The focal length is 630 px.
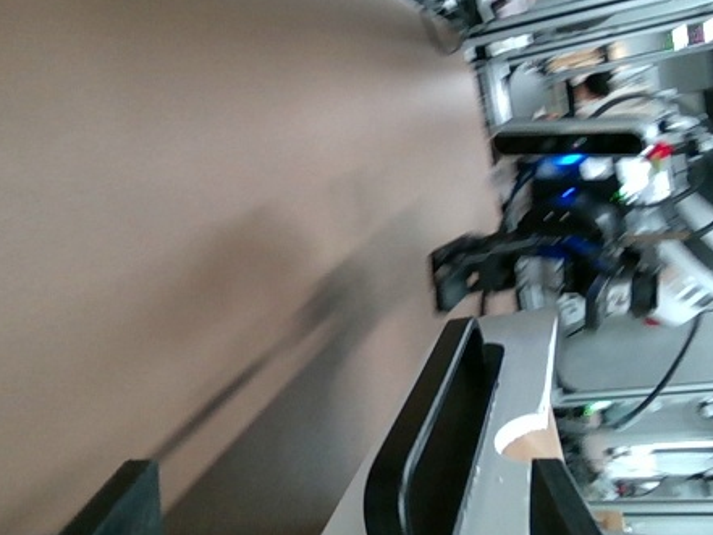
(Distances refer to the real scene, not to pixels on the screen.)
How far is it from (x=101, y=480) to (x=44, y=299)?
0.09m

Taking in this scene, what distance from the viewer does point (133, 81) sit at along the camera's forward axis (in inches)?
13.35

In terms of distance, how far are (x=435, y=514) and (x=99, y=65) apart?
26.4cm

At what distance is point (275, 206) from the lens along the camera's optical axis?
474 millimetres

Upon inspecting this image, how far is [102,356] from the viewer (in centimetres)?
30.1

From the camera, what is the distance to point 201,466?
1.169 feet

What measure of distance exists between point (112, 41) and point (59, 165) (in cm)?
8.3

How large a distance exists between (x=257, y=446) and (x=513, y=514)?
0.22 m

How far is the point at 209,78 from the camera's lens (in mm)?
409

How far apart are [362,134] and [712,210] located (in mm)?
349

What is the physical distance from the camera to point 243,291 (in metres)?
0.42

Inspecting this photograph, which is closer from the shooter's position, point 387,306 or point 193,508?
point 193,508

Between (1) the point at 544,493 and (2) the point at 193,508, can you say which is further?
(2) the point at 193,508

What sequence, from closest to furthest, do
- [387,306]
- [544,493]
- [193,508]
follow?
[544,493] → [193,508] → [387,306]

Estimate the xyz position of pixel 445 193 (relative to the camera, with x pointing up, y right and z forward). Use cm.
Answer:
(12.0, 14.3, 99.4)

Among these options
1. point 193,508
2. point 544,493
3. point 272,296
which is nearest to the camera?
point 544,493

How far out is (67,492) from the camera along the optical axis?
0.27m

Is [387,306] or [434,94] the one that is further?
[434,94]

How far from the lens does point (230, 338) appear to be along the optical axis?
1.302 feet

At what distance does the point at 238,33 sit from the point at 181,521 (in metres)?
0.32

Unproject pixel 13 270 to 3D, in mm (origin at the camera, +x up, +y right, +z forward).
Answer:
(-1, -140, 263)

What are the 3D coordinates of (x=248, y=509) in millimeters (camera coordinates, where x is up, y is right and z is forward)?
(-147, -65, 390)

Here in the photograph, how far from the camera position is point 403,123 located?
81.8 cm
